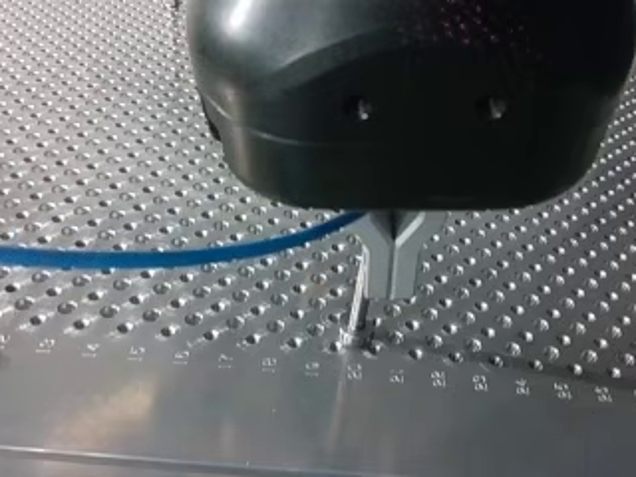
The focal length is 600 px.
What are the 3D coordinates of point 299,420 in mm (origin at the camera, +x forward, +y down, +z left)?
(255, 77, 8)

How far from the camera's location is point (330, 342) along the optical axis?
29.3 centimetres

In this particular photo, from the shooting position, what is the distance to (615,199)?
1.414 ft

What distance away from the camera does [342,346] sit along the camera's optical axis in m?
0.292

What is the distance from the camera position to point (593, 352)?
0.304 meters

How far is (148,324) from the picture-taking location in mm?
292

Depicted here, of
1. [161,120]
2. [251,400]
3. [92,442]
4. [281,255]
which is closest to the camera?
[92,442]

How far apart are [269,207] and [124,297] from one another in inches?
4.37

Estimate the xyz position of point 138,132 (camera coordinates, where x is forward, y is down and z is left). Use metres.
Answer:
(0.443, -0.076, 0.129)

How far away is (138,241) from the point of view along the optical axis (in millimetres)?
346

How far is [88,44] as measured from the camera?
1.854 feet

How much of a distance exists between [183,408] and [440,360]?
0.399 ft

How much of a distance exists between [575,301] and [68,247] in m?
0.281

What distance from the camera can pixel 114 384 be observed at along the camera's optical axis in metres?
0.262

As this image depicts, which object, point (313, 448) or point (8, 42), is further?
point (8, 42)

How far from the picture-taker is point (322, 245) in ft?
1.164

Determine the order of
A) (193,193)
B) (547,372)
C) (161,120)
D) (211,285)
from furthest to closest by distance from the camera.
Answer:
(161,120) → (193,193) → (211,285) → (547,372)

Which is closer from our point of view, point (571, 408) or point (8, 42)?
point (571, 408)

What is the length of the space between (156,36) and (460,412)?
48.0 centimetres

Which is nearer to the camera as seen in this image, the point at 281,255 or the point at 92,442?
the point at 92,442

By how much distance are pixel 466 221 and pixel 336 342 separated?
144mm

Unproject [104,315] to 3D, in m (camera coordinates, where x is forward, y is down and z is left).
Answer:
(0.297, 0.037, 0.103)

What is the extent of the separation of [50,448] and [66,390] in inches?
1.11
